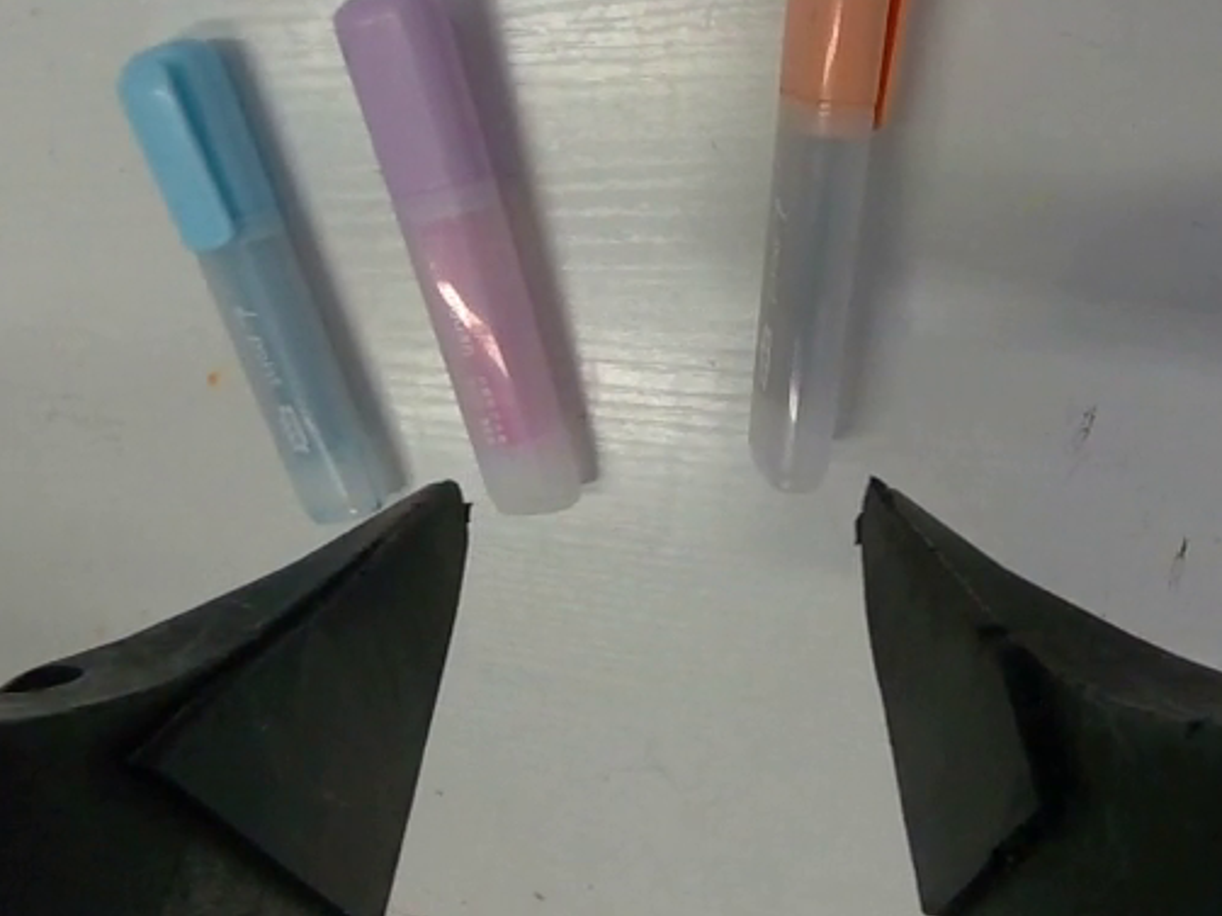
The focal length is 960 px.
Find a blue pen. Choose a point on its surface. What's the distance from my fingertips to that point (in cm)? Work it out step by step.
Where the fingertips would meet: pixel (657, 509), depth ≈ 14.9 cm
Blue pen: pixel (178, 93), depth ≈ 20.5 cm
Forward = object depth - fingertip depth = 20.5 - 14.9 = 5.6 cm
Right of the fingertips ≈ -10.6 cm
Down from the fingertips ≈ -8.3 cm
Distance = √(forward² + right² + down²) = √(5.6² + (-10.6)² + (-8.3)²) = 14.6 cm
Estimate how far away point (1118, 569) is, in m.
0.207
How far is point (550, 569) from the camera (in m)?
0.245
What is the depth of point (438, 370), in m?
0.232
